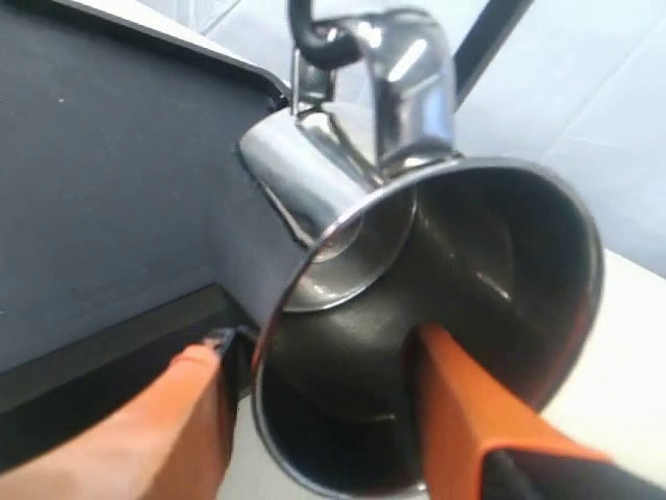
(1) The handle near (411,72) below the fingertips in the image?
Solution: No.
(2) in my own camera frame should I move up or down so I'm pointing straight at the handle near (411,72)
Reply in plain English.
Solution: In my own camera frame, to point at the handle near (411,72) I have to go up.
